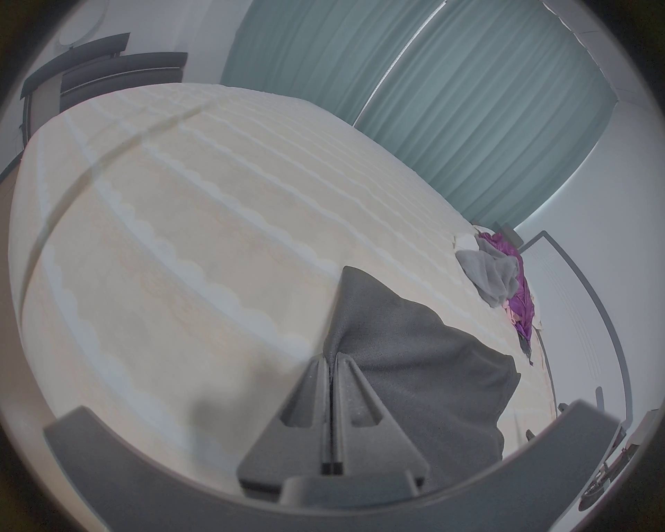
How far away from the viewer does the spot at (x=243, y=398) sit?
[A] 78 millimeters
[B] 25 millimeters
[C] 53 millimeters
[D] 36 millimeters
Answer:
A
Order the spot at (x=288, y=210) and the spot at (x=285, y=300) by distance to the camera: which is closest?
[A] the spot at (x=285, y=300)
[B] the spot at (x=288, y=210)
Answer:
A
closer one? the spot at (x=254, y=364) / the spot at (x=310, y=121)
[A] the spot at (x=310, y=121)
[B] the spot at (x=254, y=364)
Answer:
B
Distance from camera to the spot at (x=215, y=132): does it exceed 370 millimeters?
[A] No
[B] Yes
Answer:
A
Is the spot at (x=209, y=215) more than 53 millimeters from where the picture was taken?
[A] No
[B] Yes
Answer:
B
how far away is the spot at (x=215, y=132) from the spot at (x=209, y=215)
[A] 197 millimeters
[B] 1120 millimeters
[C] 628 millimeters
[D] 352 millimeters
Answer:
A
